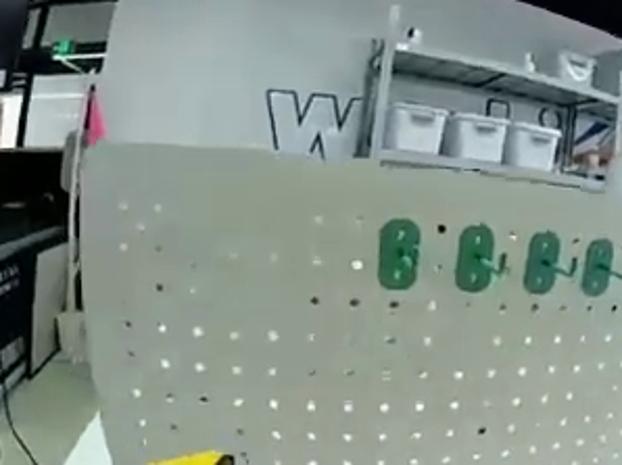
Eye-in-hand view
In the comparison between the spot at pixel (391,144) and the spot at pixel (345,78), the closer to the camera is the spot at pixel (391,144).
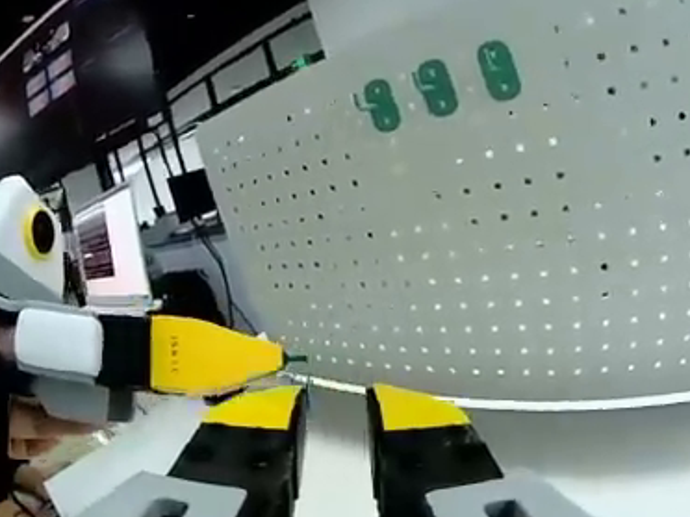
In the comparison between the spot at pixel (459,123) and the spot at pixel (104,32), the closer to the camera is the spot at pixel (459,123).
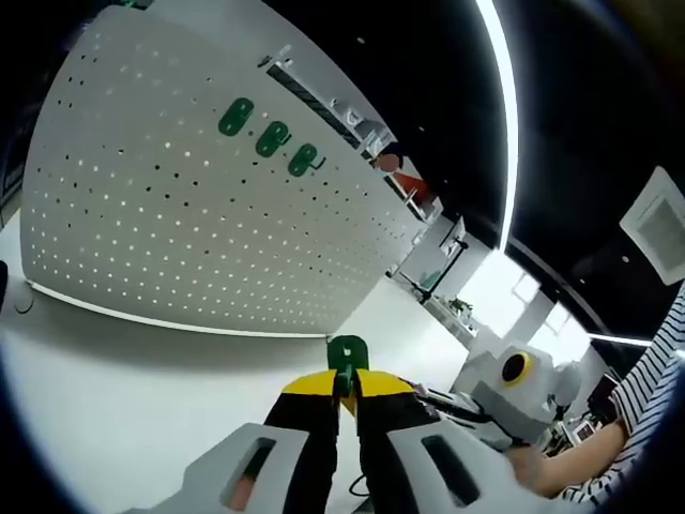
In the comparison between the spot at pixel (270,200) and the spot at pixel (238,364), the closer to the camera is the spot at pixel (270,200).
